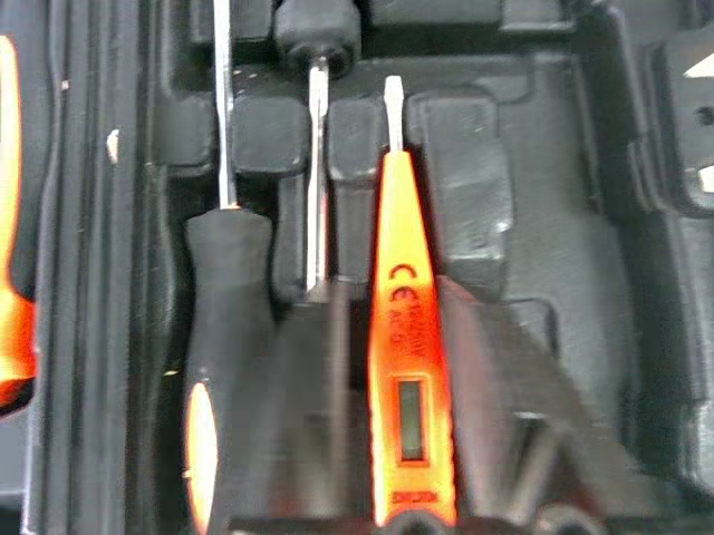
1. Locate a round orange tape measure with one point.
no round orange tape measure visible
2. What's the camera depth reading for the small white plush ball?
no small white plush ball in this image
